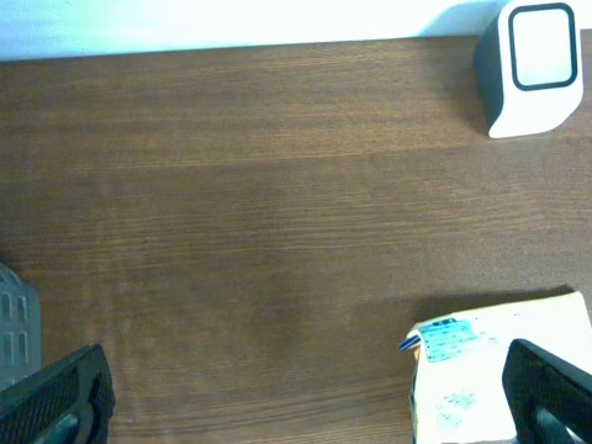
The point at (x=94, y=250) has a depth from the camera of 42.6 centimetres.
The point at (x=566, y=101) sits 40.3 centimetres from the camera.
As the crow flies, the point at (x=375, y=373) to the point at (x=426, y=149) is 25.0 centimetres.
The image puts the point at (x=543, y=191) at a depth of 44.2 centimetres.
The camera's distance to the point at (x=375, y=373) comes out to 39.6 centimetres.
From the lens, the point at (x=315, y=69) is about 47.6 centimetres away.
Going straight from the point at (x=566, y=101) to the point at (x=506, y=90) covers 6.7 centimetres.
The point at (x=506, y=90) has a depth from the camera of 40.0 centimetres.
